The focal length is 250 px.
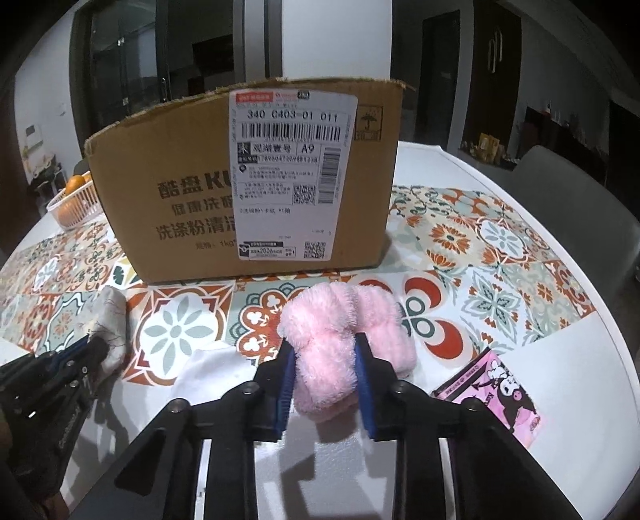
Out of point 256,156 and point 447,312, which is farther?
point 447,312

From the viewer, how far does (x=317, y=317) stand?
0.371ft

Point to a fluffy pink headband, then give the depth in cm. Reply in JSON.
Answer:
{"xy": [332, 340], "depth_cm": 10.8}

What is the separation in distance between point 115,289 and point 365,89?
26.3 centimetres

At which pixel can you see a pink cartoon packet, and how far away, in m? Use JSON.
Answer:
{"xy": [492, 384], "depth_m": 0.108}

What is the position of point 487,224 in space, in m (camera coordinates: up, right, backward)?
(0.071, 0.229, -0.284)

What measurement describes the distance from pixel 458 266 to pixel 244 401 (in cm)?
22.7

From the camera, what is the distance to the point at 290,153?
0.136m

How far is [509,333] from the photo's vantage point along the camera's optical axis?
6.39 inches

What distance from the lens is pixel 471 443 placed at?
1.99 inches

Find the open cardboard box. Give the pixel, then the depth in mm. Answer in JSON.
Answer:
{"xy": [192, 200], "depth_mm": 148}

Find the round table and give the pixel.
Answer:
(560,400)

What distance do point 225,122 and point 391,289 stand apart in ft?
0.572

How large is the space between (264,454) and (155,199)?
181 millimetres

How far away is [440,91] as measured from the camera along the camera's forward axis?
2.072 meters

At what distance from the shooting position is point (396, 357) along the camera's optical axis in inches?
4.58

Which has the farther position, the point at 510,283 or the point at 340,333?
the point at 510,283

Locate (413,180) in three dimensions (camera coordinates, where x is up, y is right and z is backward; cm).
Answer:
(16.0, 15.1, -37.3)

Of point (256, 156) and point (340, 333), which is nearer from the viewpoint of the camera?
point (340, 333)

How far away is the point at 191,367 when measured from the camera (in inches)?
5.34

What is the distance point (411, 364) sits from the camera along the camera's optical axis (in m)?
0.121
